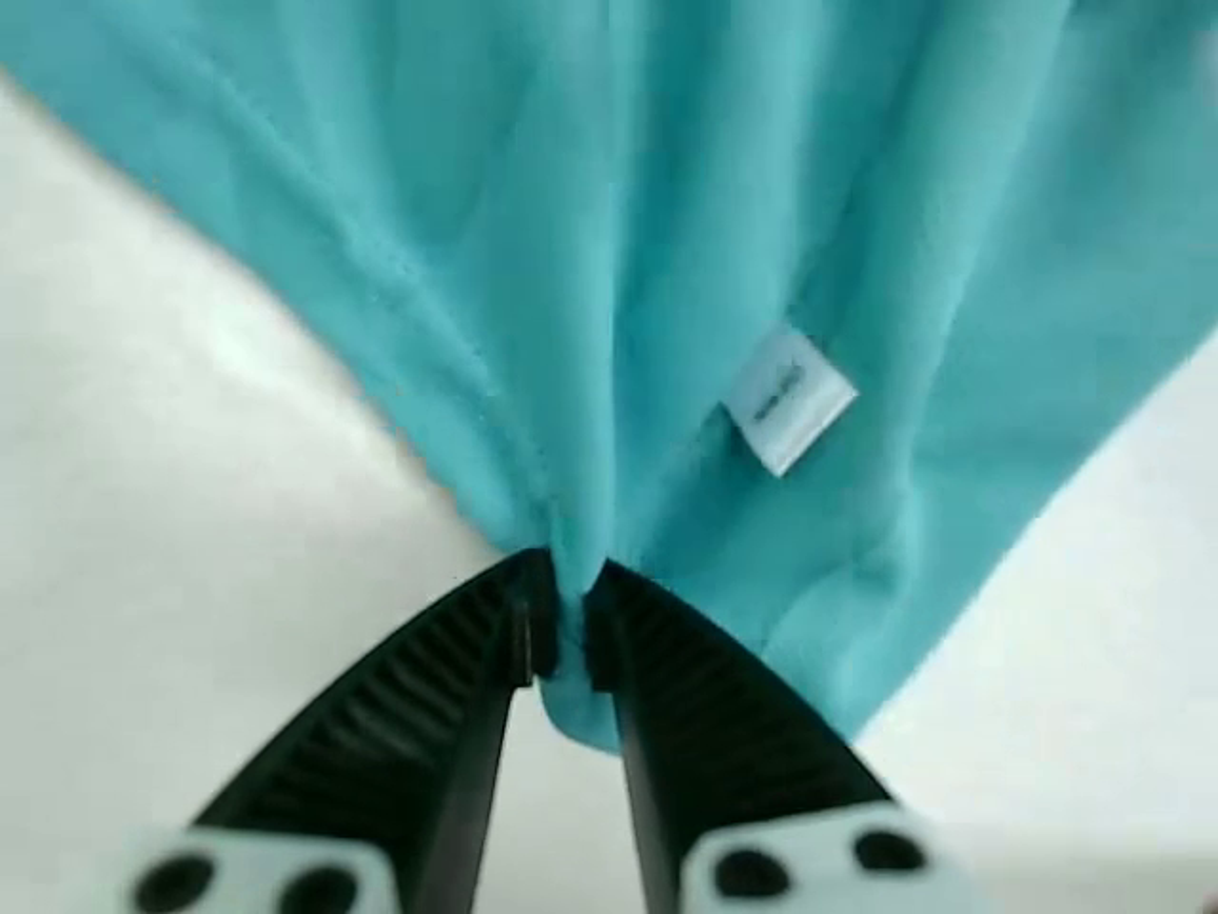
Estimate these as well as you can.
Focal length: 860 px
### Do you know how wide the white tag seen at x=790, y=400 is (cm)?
Something like 1.7 centimeters.

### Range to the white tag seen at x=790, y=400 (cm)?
That's 12.9 centimeters.

